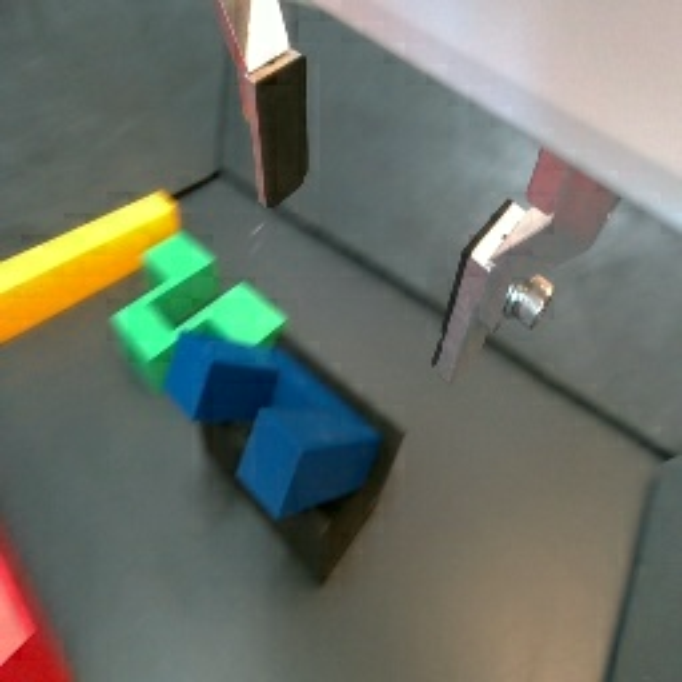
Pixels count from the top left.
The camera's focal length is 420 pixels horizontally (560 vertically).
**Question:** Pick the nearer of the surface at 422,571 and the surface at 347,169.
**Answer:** surface at 422,571

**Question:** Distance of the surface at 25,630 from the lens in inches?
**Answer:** 7.4

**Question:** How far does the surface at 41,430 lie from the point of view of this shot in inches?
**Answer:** 12.5

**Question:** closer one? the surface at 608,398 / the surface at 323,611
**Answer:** surface at 323,611

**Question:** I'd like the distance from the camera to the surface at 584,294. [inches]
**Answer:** 14.0

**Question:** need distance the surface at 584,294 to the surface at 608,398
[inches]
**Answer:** 2.7

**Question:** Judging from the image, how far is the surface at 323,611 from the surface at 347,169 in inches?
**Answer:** 14.0

